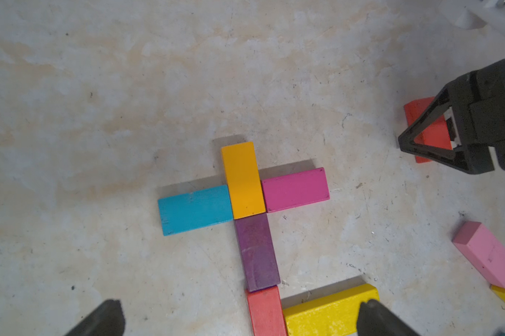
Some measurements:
Question: What's the range from the camera to the red block at pixel 262,300? I need it in centimeters. Digits only.
Answer: 20.6

Question: In the wrist-mounted camera's picture, how far above or below the tool's aim does the yellow block at pixel 320,320 appear? I need it in centimeters. Digits only. Use signs: + is down.
Answer: 11.8

Question: Is the yellow block at pixel 320,320 further left than the gripper is? (yes/no)
Answer: no

Question: How should I move, left or right, to get my gripper in line with the purple block at pixel 255,243?
Answer: right

Question: fingertips to the teal block at pixel 197,209 under 20 centimetres? (yes/no)
Answer: yes

Question: Could you tell me how far to the left or right the red block at pixel 262,300 is from the fingers? I need it in centimeters. Digits only. Count left as positive.
Answer: -2.6

